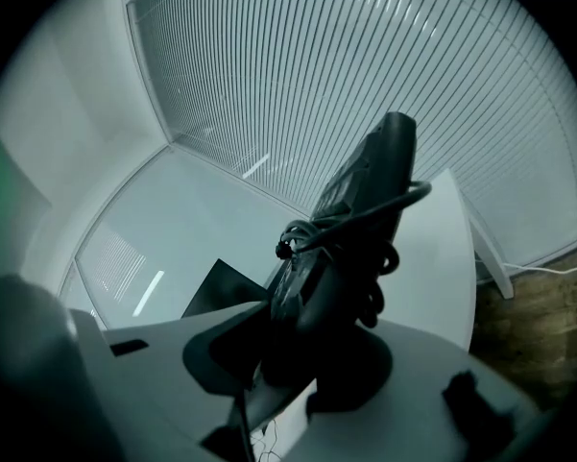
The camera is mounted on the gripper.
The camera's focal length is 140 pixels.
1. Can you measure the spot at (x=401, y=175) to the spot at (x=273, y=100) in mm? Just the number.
608
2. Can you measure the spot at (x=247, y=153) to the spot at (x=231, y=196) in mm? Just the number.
272
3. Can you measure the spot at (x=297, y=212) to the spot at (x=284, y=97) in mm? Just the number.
565
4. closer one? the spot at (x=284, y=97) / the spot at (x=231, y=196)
spot at (x=284, y=97)
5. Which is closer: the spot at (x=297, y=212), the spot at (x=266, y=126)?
spot at (x=266, y=126)
